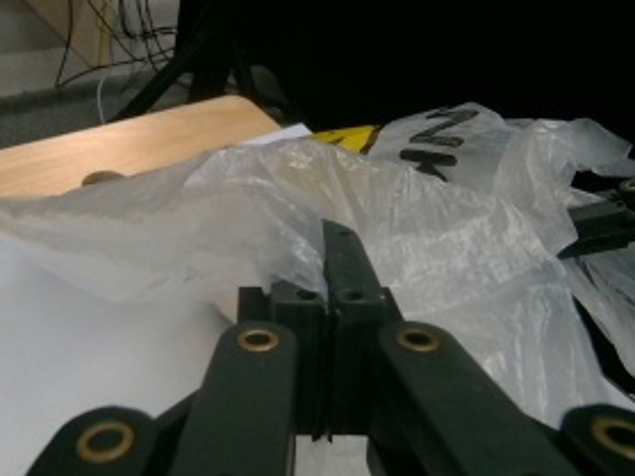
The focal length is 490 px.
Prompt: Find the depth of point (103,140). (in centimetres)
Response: 46.9 cm

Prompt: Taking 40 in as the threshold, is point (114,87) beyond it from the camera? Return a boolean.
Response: true

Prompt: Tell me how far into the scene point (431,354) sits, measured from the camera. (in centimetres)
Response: 7.2 cm

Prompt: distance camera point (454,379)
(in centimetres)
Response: 6.7 cm

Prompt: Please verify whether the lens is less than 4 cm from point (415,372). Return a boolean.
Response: false

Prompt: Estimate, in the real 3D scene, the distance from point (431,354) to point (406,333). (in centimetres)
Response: 0.5 cm

